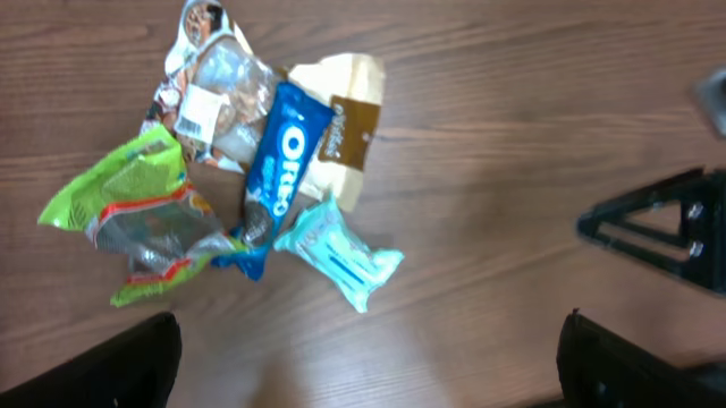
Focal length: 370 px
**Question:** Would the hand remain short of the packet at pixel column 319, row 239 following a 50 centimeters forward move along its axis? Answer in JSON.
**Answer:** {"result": false}

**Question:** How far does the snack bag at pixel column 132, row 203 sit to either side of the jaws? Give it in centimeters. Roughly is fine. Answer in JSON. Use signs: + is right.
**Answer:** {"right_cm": -20}

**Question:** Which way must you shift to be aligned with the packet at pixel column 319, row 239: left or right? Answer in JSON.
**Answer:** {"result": "left"}

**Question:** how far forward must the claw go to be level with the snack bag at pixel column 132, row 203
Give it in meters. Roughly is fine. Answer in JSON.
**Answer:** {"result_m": 0.21}

